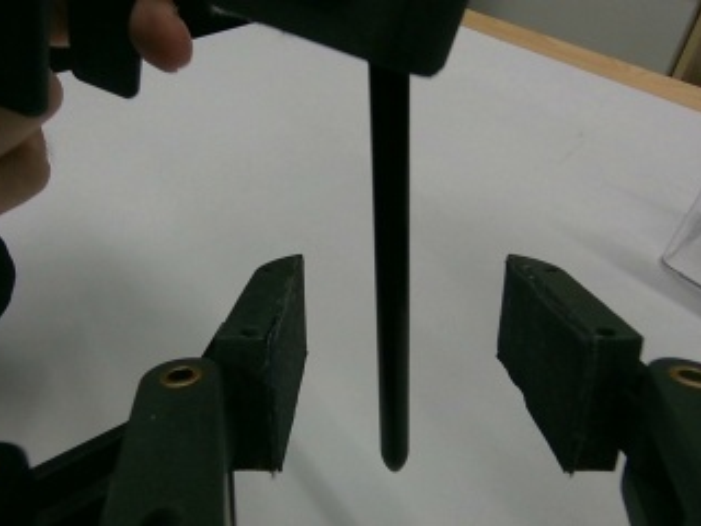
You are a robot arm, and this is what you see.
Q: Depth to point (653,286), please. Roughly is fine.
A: 0.24 m
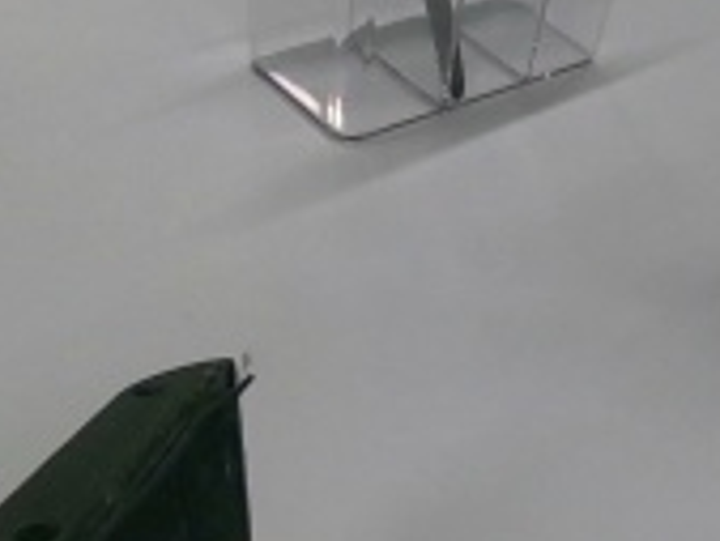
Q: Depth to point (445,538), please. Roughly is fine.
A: 0.20 m
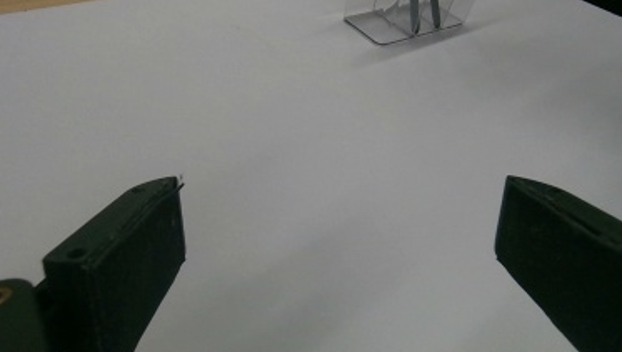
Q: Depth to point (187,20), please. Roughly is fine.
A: 0.32 m
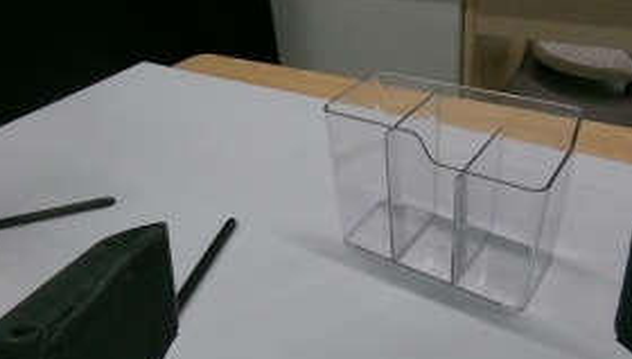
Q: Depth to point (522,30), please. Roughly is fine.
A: 1.39 m
